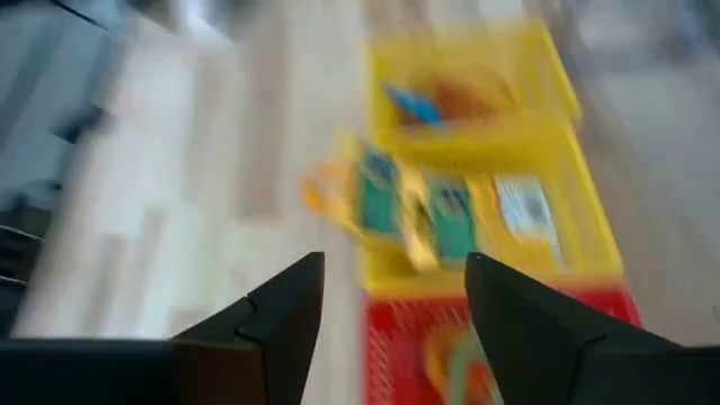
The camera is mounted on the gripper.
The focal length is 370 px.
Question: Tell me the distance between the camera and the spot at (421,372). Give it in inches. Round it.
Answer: 9 inches

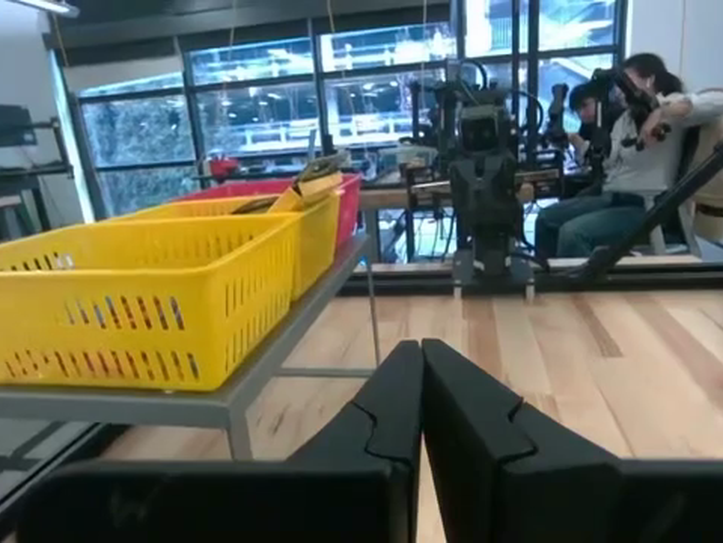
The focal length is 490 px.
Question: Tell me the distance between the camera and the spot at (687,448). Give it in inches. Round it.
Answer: 14 inches

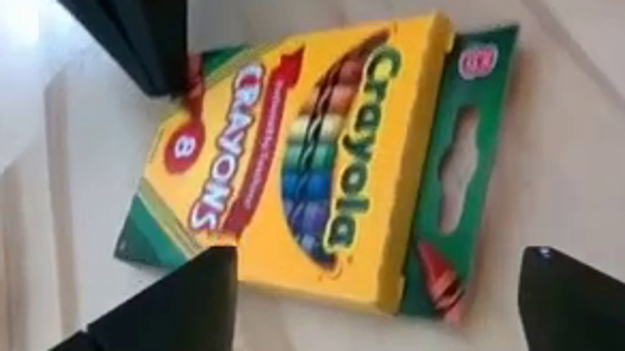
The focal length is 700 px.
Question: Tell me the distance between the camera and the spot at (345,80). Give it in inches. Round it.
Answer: 7 inches

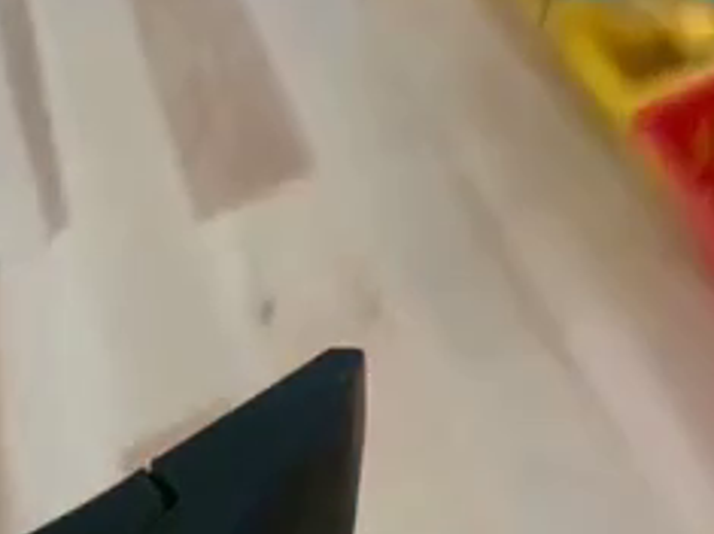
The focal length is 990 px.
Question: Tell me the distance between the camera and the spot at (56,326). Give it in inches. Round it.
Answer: 13 inches

